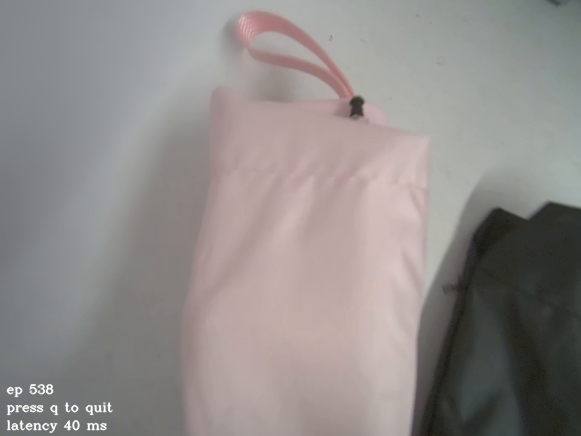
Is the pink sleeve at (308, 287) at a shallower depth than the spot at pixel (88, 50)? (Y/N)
Y
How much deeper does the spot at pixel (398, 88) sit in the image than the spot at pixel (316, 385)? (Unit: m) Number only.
0.063
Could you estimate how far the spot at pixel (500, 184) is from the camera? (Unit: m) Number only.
0.123
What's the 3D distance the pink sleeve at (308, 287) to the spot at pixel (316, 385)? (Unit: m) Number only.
0.020
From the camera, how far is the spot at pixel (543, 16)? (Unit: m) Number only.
0.130
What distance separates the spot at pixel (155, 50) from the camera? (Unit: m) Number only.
0.122
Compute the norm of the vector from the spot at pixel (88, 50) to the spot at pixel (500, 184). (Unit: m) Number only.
0.185
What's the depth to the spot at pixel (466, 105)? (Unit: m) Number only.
0.125
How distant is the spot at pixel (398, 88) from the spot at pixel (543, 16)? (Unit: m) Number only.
0.072
